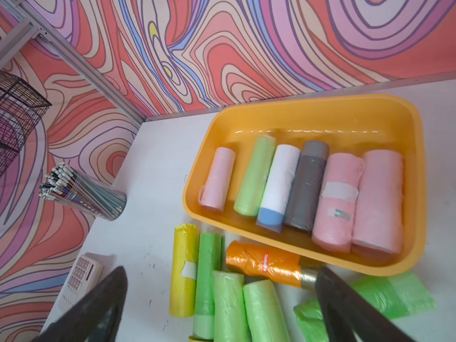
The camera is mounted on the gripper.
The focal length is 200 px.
Prompt: Is the gripper's right side, from the camera's view, the side facing the yellow roll at (x=186, y=239)?
Response: no

Prompt: Would a sideways shift to the camera's left take the gripper away from or toward the yellow roll at (x=186, y=239)?
Response: toward

Prompt: If a divider were set up midway between the bright green roll at (x=231, y=325) and the pink roll at (x=345, y=166), which compartment would the bright green roll at (x=231, y=325) end up in, from the camera's view: left or right?
Response: left

Prompt: From the wrist camera's view, on which side of the gripper, left or right, could another object sit without sharing the pink roll at (x=345, y=166)'s side?
Response: left

